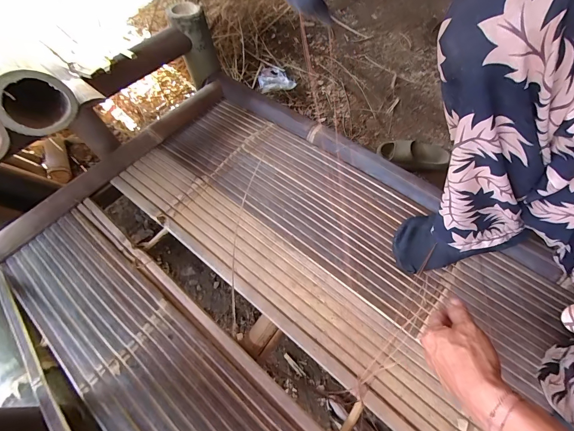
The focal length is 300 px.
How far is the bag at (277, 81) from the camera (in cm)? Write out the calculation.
Edge pixels: (258, 82), (296, 83)
Physical size ≈ 15.8 cm
Size in the image = √((296 − 258)² + (83 − 82)²) = 38 px
Depth = focal length × physical size / size in the image = 300 × 15.8 / 38 = 124.7 cm
